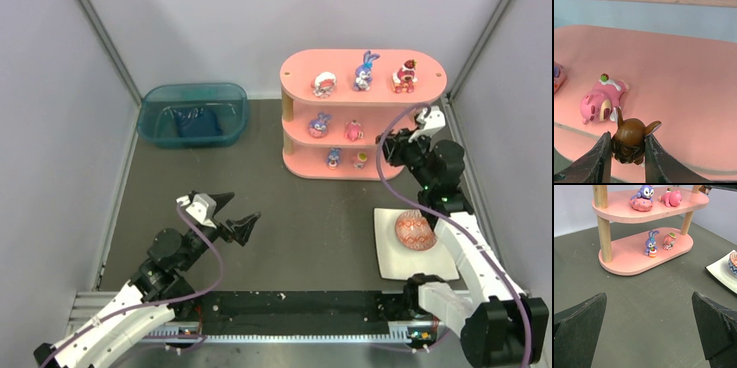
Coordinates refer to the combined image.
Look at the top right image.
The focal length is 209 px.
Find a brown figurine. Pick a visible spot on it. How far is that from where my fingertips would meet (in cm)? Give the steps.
Where the fingertips would meet: pixel (629, 137), depth: about 14.9 cm
Brown figurine: pixel (631, 134), depth: about 13.1 cm
Forward = object depth - fingertip depth = 13.1 - 14.9 = -1.8 cm
Right of the fingertips: about 0.1 cm
Down from the fingertips: about -0.4 cm
Total distance = sqrt(forward^2 + right^2 + down^2) = sqrt((-1.8)^2 + 0.1^2 + (-0.4)^2) = 1.8 cm
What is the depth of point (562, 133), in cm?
43.0
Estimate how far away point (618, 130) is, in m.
0.135
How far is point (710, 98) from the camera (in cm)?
22.7
